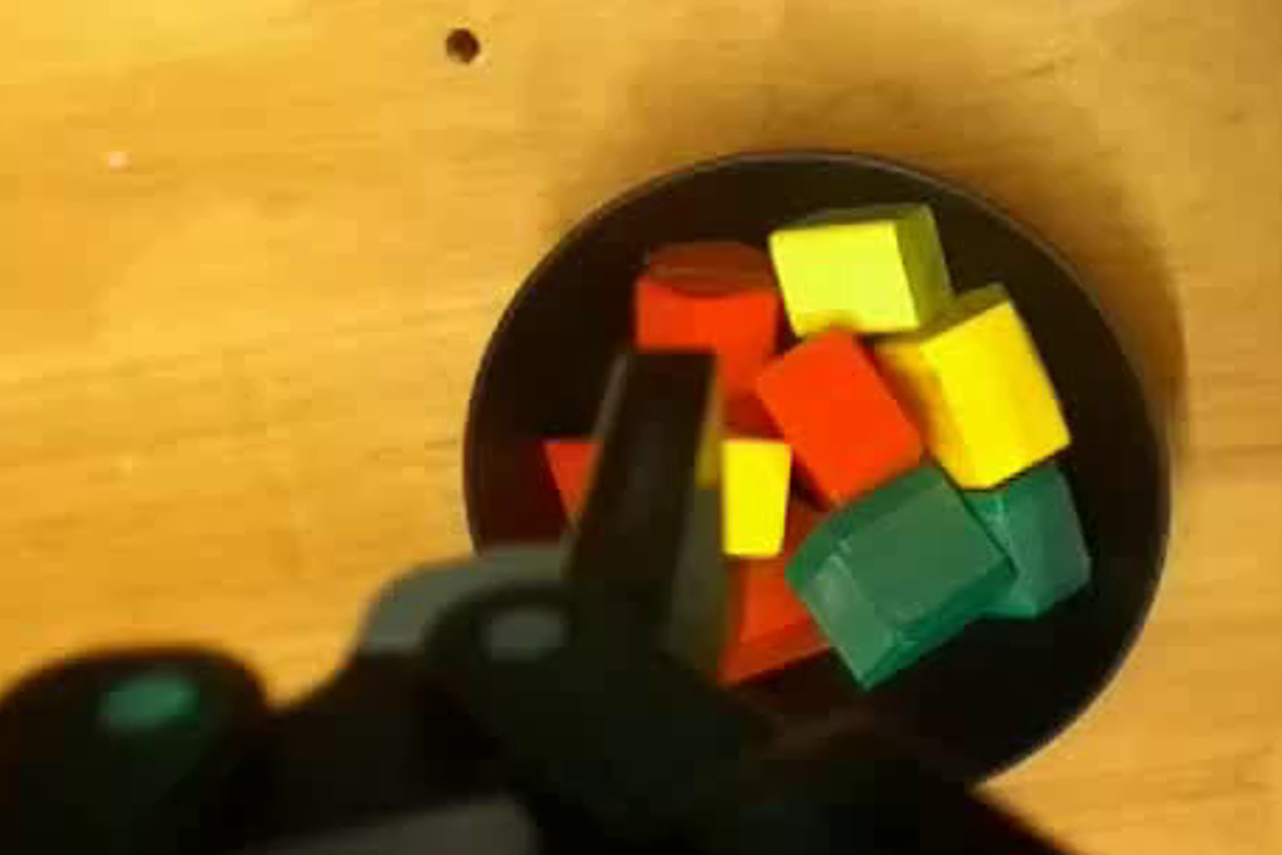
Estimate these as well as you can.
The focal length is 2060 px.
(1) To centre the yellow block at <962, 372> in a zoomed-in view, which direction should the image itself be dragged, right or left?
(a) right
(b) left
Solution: b
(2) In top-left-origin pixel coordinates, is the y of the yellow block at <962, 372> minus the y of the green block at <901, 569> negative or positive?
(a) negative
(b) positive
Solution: a
